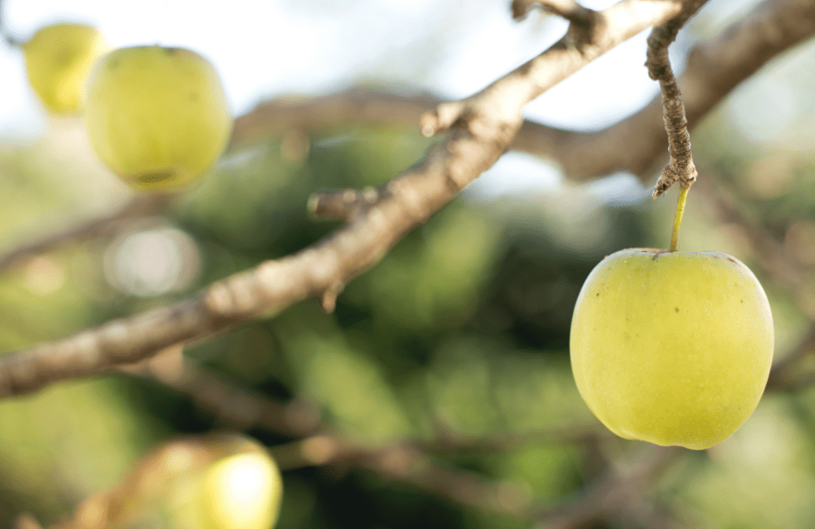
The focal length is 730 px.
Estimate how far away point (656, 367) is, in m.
0.25
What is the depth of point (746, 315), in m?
0.25
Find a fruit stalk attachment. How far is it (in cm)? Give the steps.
Pixel: (678, 216)
Endpoints: (671, 251), (685, 184)
Apparent size = sqrt((685 - 671)^2 + (251 - 184)^2) = 68 px
Physical size ≈ 2.4 cm
Depth = focal length * physical size / apparent size = 730 * 2.4 / 68 = 25.8 cm
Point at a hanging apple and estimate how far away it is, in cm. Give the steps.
Pixel: (673, 344)
Endpoints: (578, 302), (764, 387)
Apparent size = sqrt((764 - 578)^2 + (387 - 302)^2) = 205 px
Physical size ≈ 7.0 cm
Depth = focal length * physical size / apparent size = 730 * 7.0 / 205 = 24.9 cm
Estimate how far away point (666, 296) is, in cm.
24.7
